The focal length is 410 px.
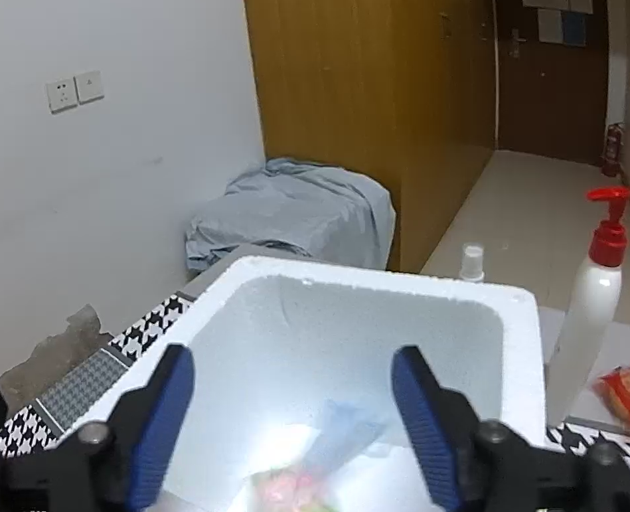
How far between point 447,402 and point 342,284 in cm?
13.7

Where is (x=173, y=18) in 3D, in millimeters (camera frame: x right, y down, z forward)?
(-448, -768, 1094)

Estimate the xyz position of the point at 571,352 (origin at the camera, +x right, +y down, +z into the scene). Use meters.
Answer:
(0.190, 0.072, 0.250)

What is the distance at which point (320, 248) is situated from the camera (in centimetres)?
116.5

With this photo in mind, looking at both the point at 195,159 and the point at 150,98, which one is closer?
the point at 150,98

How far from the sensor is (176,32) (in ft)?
3.68

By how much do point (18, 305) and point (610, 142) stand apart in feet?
12.78

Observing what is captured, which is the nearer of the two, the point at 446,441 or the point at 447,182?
the point at 446,441

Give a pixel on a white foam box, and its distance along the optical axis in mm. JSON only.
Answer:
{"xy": [356, 287], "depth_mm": 221}

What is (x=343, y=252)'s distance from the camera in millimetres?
1248

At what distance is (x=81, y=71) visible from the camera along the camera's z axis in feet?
2.94

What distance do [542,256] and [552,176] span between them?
51.79 inches

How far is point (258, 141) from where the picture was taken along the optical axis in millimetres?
1602

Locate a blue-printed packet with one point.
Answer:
(344, 433)

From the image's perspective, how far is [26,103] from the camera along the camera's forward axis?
788 millimetres

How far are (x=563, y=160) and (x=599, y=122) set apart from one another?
20.19 inches

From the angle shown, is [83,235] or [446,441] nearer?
[446,441]

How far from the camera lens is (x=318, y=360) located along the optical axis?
0.25m

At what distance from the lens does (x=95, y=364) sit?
40.0 centimetres
